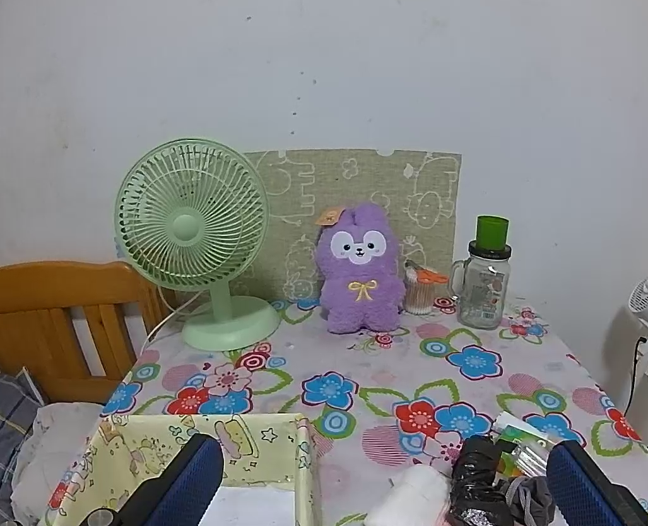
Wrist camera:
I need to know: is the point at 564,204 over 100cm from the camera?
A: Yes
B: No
B

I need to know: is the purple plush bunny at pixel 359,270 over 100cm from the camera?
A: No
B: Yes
A

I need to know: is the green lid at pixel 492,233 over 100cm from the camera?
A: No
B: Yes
A

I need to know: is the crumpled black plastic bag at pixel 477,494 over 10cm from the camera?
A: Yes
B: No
A

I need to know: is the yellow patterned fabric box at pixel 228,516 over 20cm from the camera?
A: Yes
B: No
A

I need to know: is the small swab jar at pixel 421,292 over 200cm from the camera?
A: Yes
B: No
B

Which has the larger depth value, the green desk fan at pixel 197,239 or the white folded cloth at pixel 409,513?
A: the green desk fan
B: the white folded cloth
A

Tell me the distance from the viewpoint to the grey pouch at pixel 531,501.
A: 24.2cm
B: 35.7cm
A

